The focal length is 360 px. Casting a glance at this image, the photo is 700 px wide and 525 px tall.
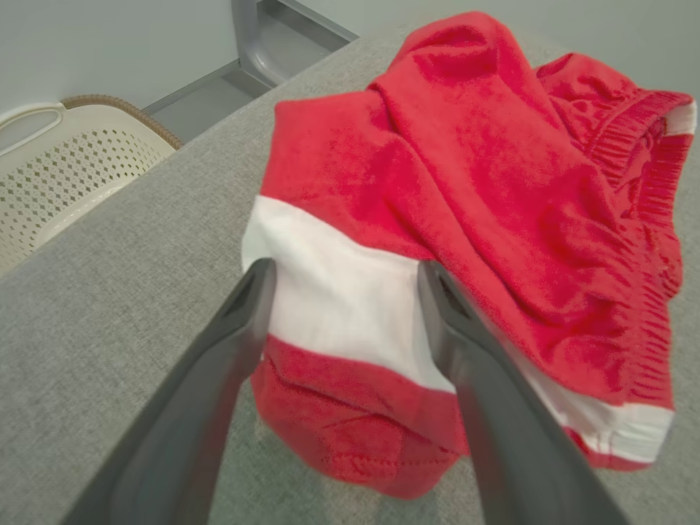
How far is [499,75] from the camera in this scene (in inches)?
6.06

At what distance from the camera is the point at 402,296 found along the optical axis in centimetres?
10.3

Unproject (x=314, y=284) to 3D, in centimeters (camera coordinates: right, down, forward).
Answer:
(-0.9, 0.6, 9.4)

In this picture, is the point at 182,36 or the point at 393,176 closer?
the point at 393,176

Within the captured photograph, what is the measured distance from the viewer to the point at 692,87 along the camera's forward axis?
0.457 m

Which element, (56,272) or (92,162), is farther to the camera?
(92,162)

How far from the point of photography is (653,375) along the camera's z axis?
10.4cm

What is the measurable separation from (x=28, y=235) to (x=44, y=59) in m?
0.240

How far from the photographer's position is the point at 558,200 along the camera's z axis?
0.127 metres

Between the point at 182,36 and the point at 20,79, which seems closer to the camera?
the point at 20,79

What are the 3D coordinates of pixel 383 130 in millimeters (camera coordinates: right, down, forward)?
(11, -44, 118)

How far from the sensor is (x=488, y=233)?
0.118m

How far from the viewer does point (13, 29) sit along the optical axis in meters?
0.339

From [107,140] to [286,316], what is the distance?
545 millimetres

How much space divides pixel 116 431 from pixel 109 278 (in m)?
0.062

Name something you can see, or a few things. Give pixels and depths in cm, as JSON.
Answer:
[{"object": "garment", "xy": [453, 181], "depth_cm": 12.0}, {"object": "cream perforated laundry basket", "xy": [51, 181], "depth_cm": 47.2}]

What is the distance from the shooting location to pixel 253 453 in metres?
0.123

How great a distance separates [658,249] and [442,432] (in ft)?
0.382
